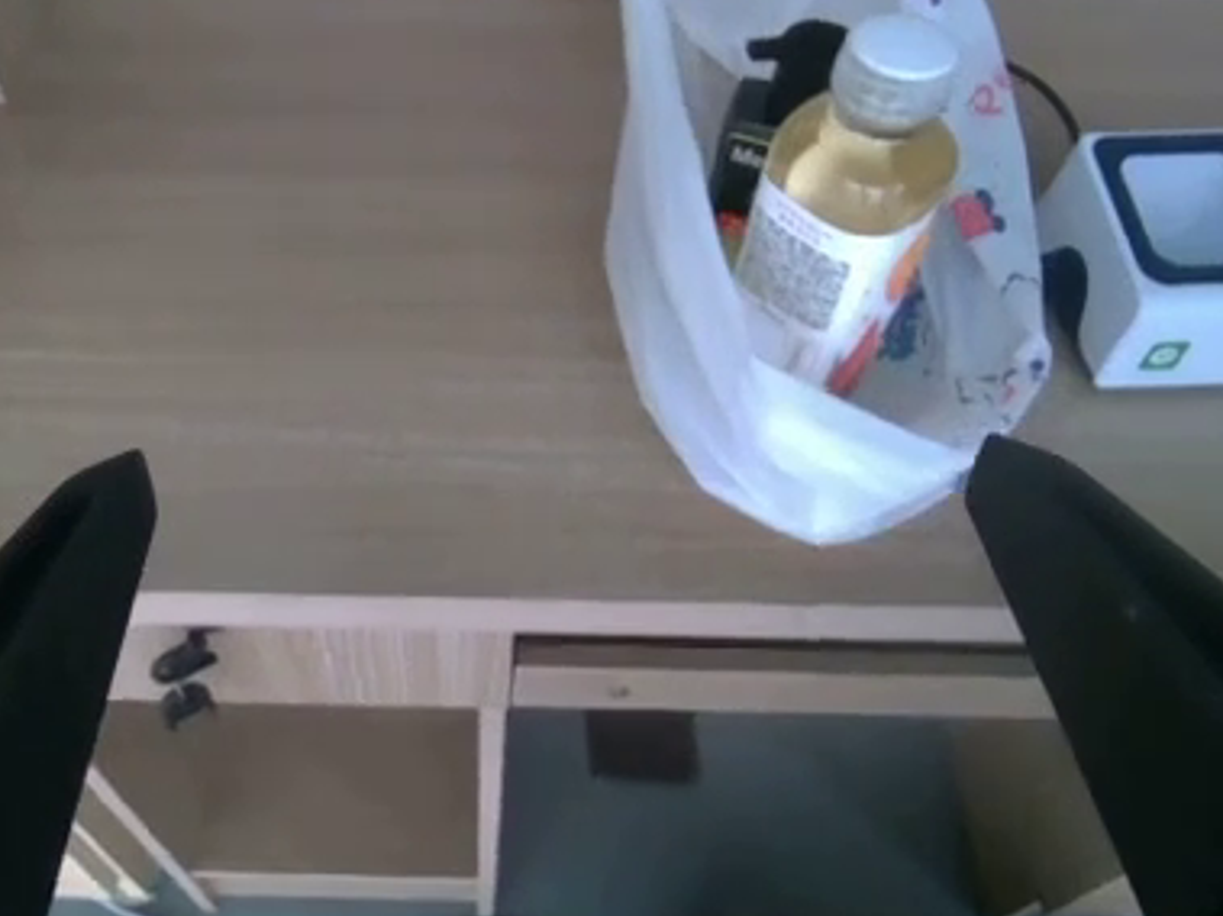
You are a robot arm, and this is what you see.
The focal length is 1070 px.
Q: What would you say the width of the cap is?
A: 1.5 in
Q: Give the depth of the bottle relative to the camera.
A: 14.7 in
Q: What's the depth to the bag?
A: 15.3 in
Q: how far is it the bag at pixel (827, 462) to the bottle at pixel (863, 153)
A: 4.3 in
